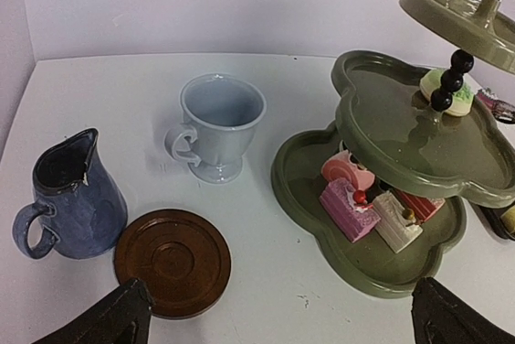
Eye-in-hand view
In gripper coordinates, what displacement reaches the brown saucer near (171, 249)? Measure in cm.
You'd move 10.7 cm left, 12.2 cm down and 13.8 cm forward.
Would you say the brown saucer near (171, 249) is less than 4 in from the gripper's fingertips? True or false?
False.
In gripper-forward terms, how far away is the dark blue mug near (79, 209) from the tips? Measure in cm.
That'd be 10.5 cm.
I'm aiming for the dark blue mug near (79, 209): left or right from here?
Left, that's it.
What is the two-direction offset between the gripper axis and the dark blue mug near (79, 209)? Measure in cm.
It's 16.7 cm left and 5.4 cm down.
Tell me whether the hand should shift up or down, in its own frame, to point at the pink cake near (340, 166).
For pointing at the pink cake near (340, 166), the required vertical shift in the tool frame is down.
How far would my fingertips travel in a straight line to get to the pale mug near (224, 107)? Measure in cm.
About 27.2 cm.
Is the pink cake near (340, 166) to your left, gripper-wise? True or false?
False.
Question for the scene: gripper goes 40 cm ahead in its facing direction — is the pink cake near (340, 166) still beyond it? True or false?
False.
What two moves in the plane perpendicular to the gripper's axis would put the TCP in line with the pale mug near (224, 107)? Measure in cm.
In the gripper frame, pointing the fingers straight at the pale mug near (224, 107) calls for a shift of 6.7 cm left and 2.5 cm down.
